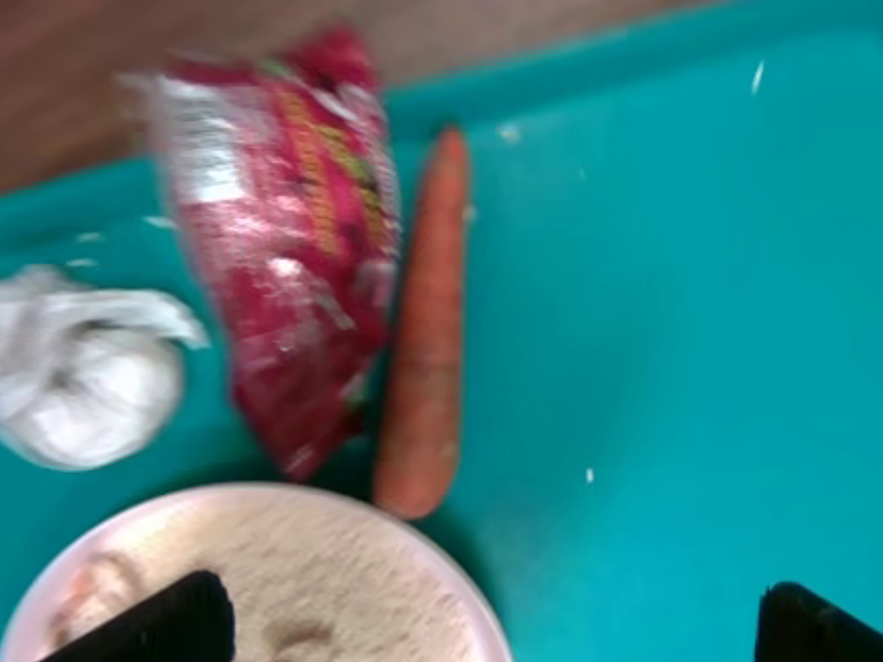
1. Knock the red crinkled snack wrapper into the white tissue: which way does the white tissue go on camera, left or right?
left
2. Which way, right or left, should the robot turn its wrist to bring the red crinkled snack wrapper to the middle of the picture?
left
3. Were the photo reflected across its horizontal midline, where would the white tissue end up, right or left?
left
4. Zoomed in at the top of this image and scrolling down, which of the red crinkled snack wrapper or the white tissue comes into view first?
the red crinkled snack wrapper
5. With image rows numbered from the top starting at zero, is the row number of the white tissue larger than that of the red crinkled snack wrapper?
yes
